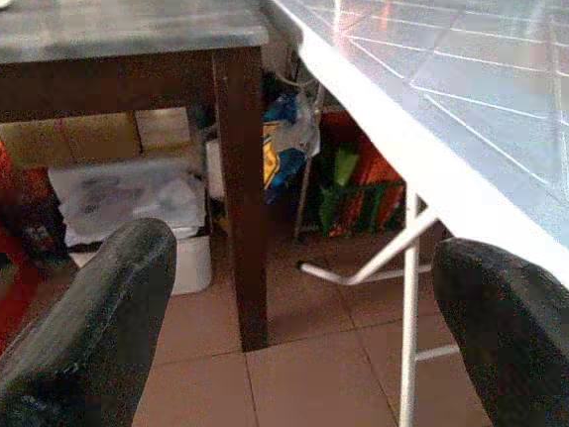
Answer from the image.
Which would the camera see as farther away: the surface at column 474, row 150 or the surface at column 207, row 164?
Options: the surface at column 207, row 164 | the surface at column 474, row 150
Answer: the surface at column 207, row 164
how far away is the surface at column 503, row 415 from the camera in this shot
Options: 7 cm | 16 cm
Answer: 7 cm
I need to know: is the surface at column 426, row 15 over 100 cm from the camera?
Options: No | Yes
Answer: No
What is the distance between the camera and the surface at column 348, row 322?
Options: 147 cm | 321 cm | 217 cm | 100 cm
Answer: 100 cm
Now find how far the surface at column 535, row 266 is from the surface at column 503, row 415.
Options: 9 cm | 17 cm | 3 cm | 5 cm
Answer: 3 cm
